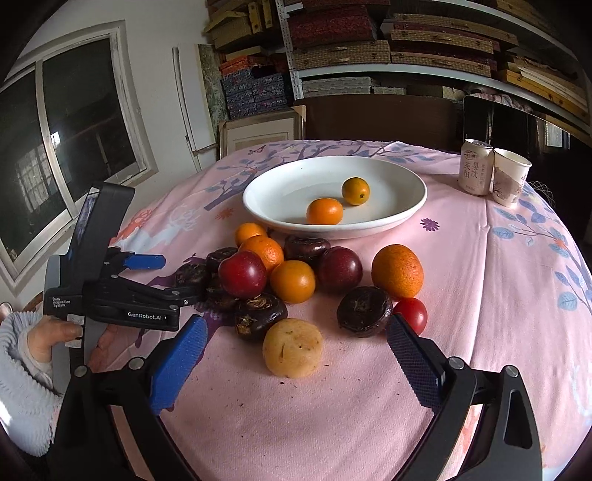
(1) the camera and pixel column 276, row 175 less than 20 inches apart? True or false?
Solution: true
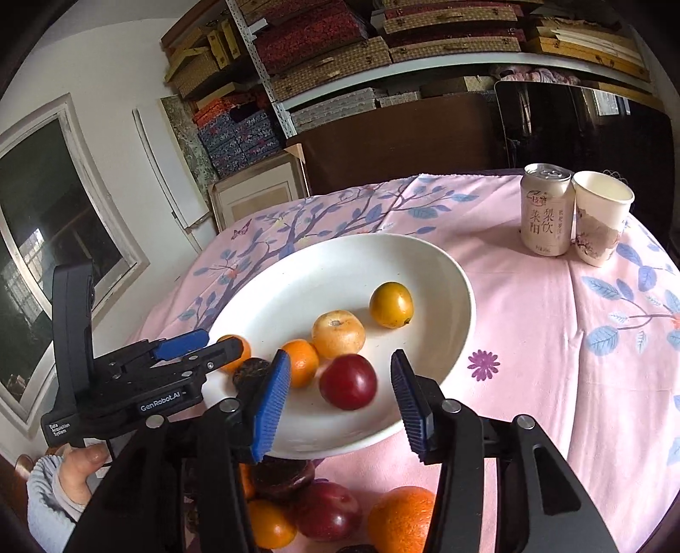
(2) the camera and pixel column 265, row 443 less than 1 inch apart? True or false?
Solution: false
